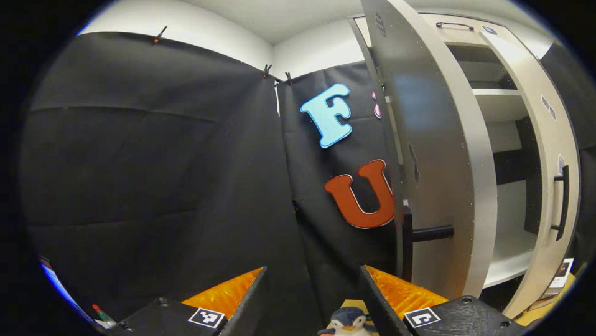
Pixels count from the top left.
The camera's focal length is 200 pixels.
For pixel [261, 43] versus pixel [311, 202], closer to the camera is pixel [311, 202].
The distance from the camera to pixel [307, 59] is 129.5 centimetres.
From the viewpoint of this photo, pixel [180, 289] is 45.0 centimetres away.
